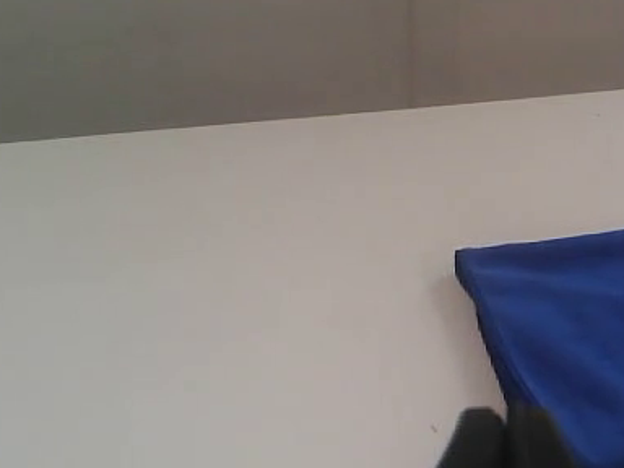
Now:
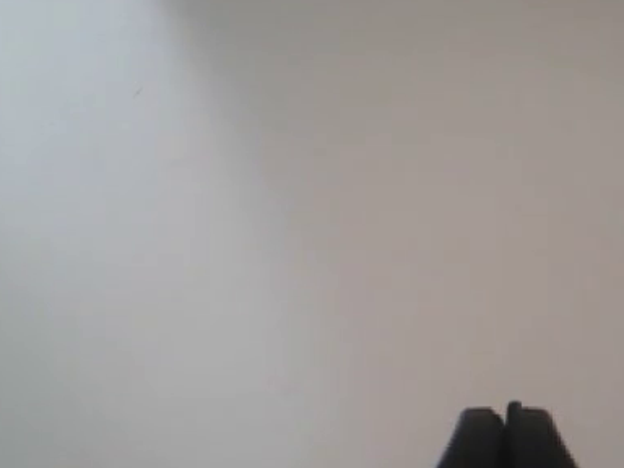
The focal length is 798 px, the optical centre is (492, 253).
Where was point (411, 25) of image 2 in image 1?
[25, 357]
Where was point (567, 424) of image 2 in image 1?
out of view
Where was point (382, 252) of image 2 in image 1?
out of view
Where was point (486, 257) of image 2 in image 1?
out of view
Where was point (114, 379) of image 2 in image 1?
out of view
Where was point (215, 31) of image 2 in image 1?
out of view
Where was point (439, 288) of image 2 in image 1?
out of view
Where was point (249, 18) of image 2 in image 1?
out of view
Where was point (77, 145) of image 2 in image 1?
out of view
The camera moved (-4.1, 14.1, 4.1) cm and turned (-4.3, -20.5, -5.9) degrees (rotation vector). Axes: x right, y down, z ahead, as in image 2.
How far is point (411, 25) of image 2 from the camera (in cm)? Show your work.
Same point in image 1: (25, 357)
Lens distortion: small
With the camera's turn undone = (25, 357) rotated by (4.3, 20.5, 5.9) degrees = (351, 258)
Disparity in y = 258 - 25 = 233 px
Pixels from centre = 258 - 253 = 5 px
Depth = (focal length * move down - pixels from centre * move ahead) / disparity = (798 * 14.1 - 5 * 4.1) / 233 = (11251.8 - 20.5) / 233 = 11231.3 / 233 = 48.2 cm
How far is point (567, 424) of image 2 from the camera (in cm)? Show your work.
Same point in image 1: out of view, so can't triangulate
Depth by eye ≈ 26.4 cm
